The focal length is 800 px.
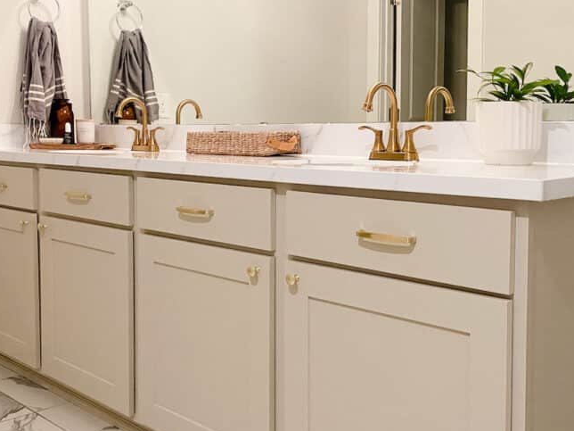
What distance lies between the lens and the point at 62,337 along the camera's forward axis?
8.60ft

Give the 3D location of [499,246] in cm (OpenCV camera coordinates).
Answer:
(37, 5, 140)

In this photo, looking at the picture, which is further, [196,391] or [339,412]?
[196,391]

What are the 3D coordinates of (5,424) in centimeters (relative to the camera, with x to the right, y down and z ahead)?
(-90, 67, 250)

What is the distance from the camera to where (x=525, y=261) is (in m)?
1.38

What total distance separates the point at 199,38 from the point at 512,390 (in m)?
1.89

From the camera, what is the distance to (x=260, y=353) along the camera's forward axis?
187cm

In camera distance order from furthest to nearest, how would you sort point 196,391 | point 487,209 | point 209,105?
point 209,105
point 196,391
point 487,209

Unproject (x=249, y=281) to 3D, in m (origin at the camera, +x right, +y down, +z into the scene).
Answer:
(-0.09, 0.16, 1.89)

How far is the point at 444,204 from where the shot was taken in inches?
58.5

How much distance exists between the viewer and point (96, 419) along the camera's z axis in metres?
2.55

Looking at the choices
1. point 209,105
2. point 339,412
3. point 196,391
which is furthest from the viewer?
point 209,105

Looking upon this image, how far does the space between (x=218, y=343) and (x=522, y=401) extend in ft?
2.73

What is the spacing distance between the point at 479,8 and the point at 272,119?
0.81m

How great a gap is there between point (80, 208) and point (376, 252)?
1.23 metres

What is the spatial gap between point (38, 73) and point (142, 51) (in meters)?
0.43

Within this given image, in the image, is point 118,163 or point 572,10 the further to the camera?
point 118,163

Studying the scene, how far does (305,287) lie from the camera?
1.75 metres

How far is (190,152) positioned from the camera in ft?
8.95

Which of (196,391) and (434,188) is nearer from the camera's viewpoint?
(434,188)

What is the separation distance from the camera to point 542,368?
144cm

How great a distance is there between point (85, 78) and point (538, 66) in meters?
2.07

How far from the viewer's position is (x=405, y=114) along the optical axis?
2.20m
